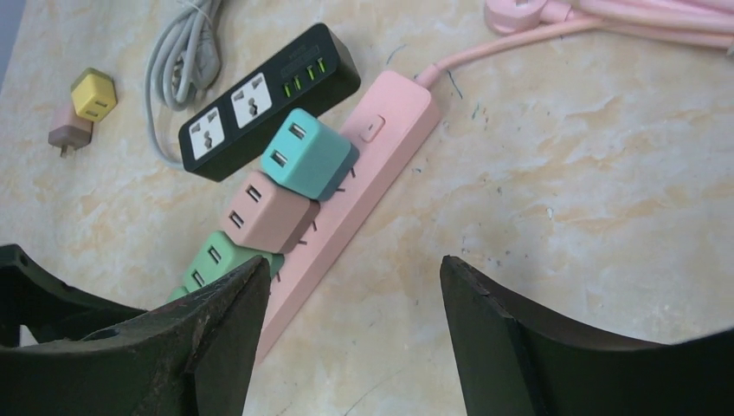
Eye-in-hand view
Question: Is the black power strip at column 306, row 78 within 300 mm of the gripper fingertips along a straight line?
Answer: yep

Question: keeping the gripper still, which horizontal direction in the frame should the pink power strip at column 393, row 119 go to line up with it?
Answer: left

Question: Is the yellow plug located at a straight-line distance greater than 230 mm from the gripper's fingertips?
Answer: yep

Question: Using the yellow plug as the baseline, is the pink power strip at column 393, row 119 farther from the camera or closer to it?
Answer: closer

